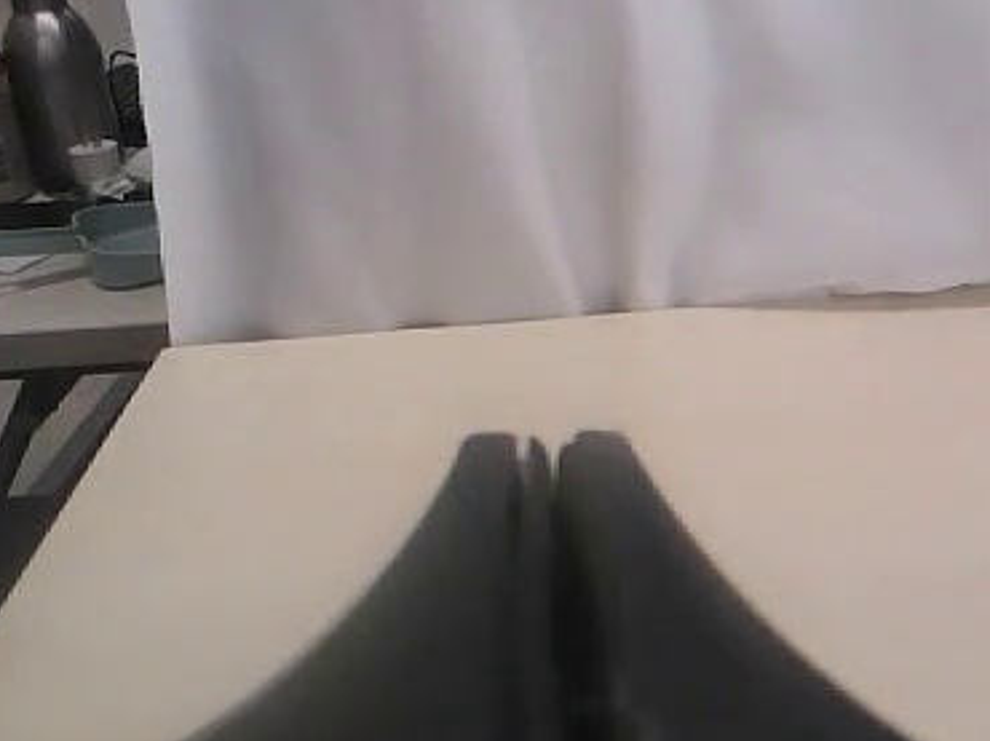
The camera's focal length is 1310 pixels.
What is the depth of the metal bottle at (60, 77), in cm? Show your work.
Real size ≈ 7.4 cm
Endpoints: (11, 88), (103, 69)
Size in the image = √((103 − 11)² + (88 − 69)²) = 94 px
Distance = focal length × real size / size in the image = 1310 × 7.4 / 94 = 103.1 cm
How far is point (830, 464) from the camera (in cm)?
56.6
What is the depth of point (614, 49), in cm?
67.4
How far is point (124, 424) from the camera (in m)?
0.666
